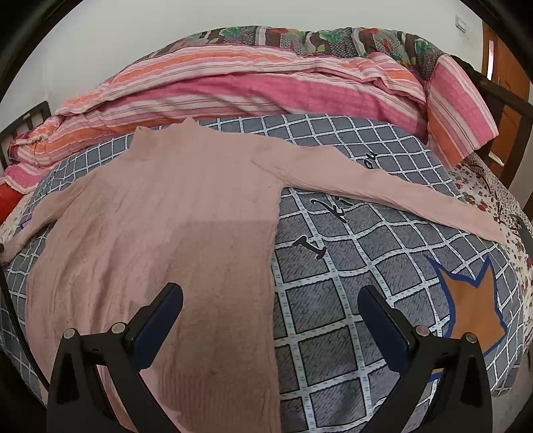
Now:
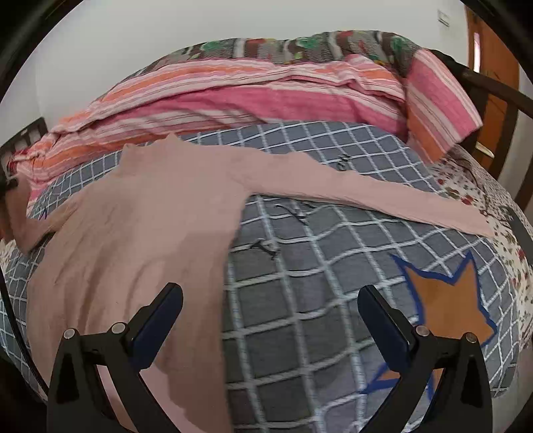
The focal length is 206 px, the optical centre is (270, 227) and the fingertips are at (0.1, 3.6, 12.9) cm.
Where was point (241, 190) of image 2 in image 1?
[273, 182]
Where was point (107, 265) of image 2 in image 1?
[120, 258]
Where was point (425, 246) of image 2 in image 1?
[452, 249]
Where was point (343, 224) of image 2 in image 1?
[382, 224]
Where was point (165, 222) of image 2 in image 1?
[190, 212]
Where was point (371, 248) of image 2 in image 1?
[409, 249]
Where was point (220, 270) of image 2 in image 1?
[268, 270]
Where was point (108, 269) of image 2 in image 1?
[122, 264]
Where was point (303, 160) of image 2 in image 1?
[332, 154]
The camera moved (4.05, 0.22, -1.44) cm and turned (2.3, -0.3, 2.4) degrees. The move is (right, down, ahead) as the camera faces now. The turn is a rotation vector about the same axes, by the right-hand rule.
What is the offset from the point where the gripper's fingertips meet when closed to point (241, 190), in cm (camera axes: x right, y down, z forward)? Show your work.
Match in image 1: (273, 182)
Lens distortion: small
With the camera's turn undone = (273, 182) rotated by (-2.3, 0.3, -2.4) degrees = (272, 190)
Shift in x = 272 - 241 = 31 px
Pixels from centre = 272 - 270 = 2 px
Depth = (focal length * move right - pixels from centre * move ahead) / shift = (206 * 4.05 - 2 * (-1.44)) / 31 = (834.3 - (-2.88)) / 31 = 837.18 / 31 = 27.0 cm
Right of the camera = (x - centre x) * depth / focal length = (241 - 270) * 27.0 / 206 = -3.8 cm
Down from the camera = (y - centre y) * depth / focal length = (190 - 227) * 27.0 / 206 = -4.8 cm
Offset = (right, down, depth) - fingertips = (-3.8, -4.8, 27.0) - (0.1, 3.6, 12.9) = (-3.9, -8.4, 14.1) cm
Between the fingers? no
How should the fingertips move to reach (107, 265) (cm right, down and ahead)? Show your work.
Match in image 1: (120, 258)
Lens distortion: too large to triangulate
Depth by eye ≈ 16.3 cm
Right of the camera ≈ -17.1 cm
Down from the camera ≈ 4.0 cm
Offset = (right, down, depth) - fingertips = (-17.1, 4.0, 16.3) - (0.1, 3.6, 12.9) = (-17.2, 0.4, 3.4) cm
Between the fingers? no
